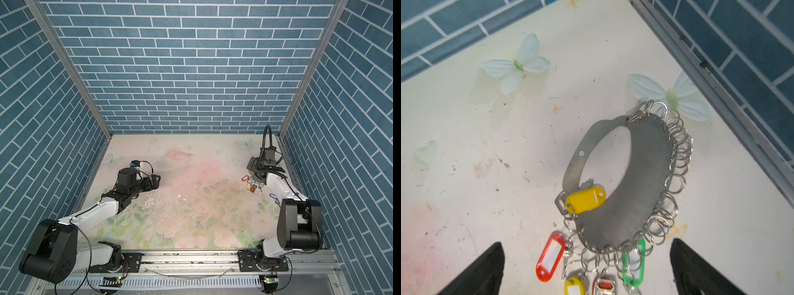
Measured at the fingertips, my distance to the metal frame rail at (x=729, y=105) is 30.4 cm.
